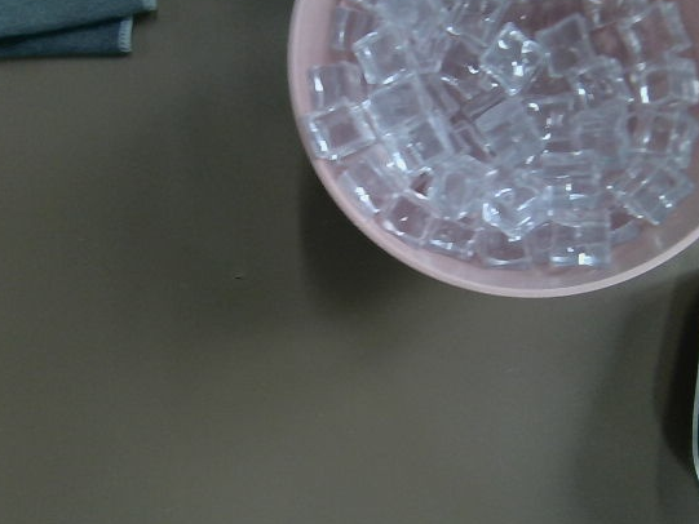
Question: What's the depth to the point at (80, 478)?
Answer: 15 in or so.

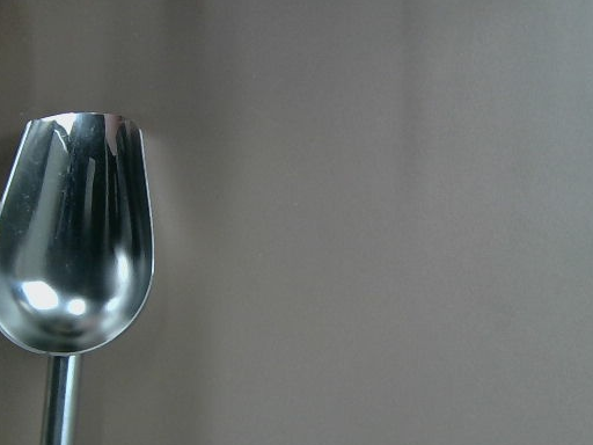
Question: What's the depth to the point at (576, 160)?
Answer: 14 in or so.

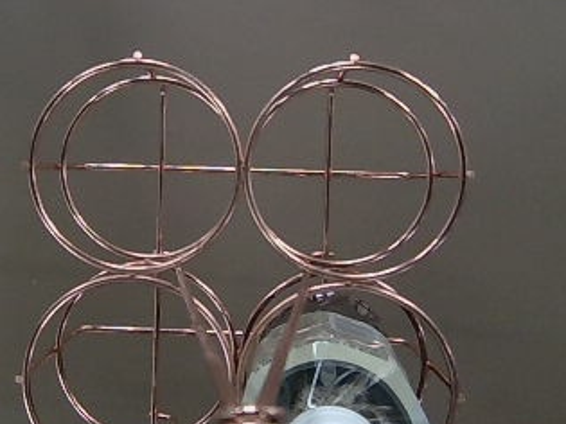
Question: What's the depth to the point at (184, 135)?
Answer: 23 in or so.

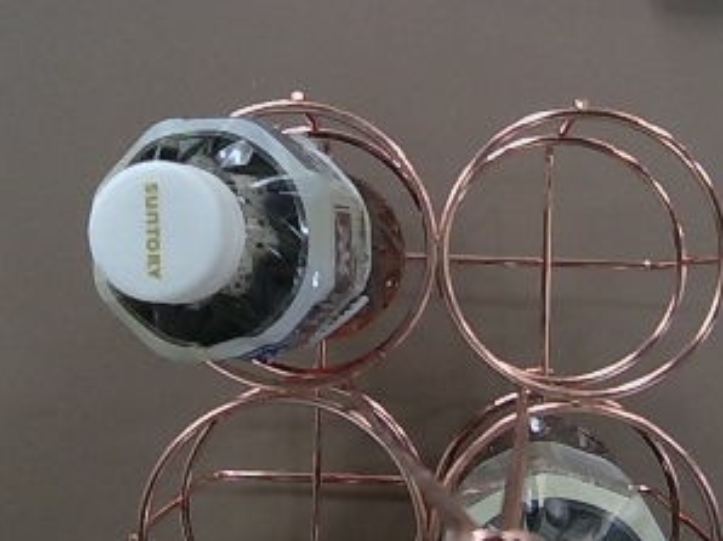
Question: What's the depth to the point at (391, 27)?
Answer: 19 in or so.

